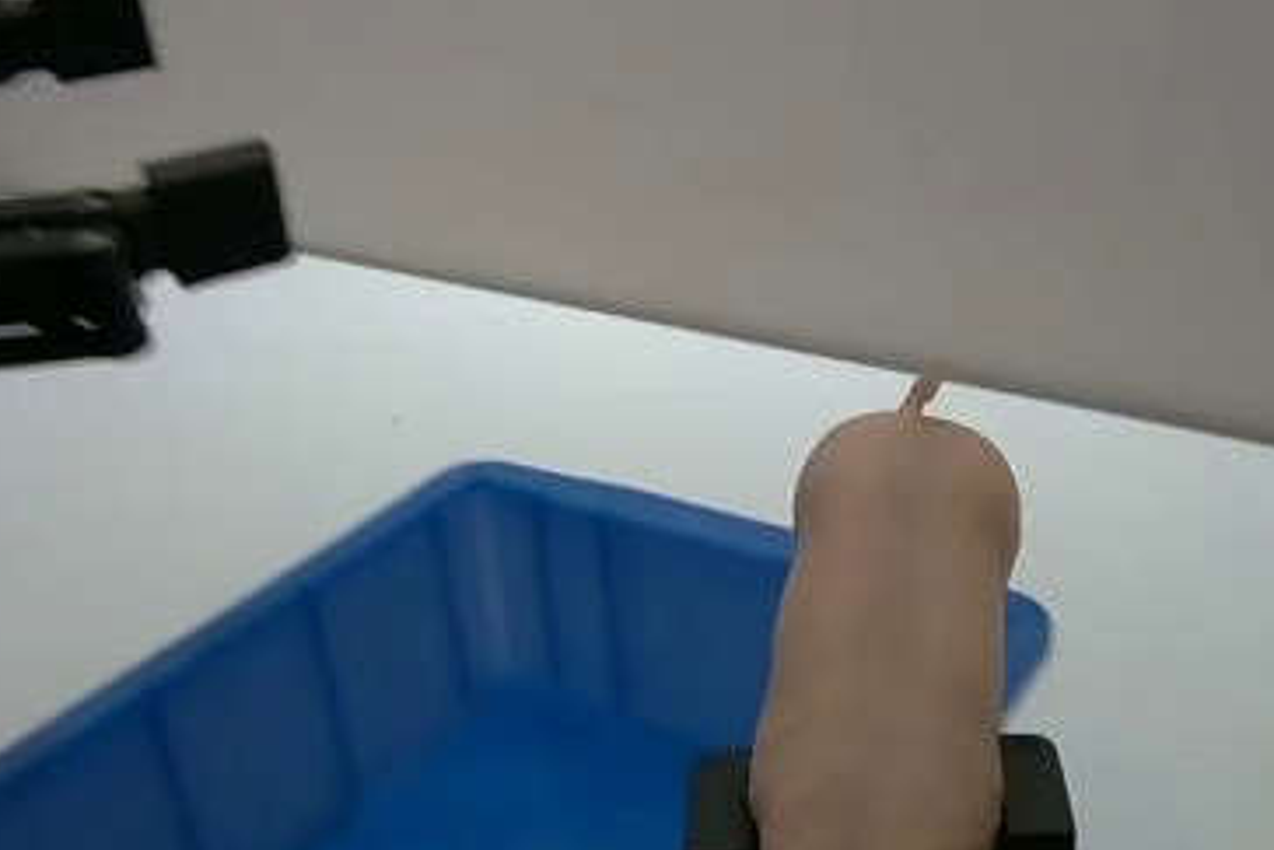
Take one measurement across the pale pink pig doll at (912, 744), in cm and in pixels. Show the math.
True size ≈ 2.7 cm
Endpoints: (768, 703), (997, 768)
Apparent size = √((997 − 768)² + (768 − 703)²) = 238 px
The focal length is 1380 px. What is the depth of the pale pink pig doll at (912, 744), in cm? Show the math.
Depth = focal length × true size / apparent size = 1380 × 2.7 / 238 = 15.7 cm
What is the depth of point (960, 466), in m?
0.168
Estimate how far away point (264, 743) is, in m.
0.329
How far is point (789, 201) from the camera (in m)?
0.606
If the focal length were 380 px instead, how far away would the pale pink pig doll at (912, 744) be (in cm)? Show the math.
Depth = focal length × true size / apparent size = 380 × 2.7 / 238 = 4.3 cm
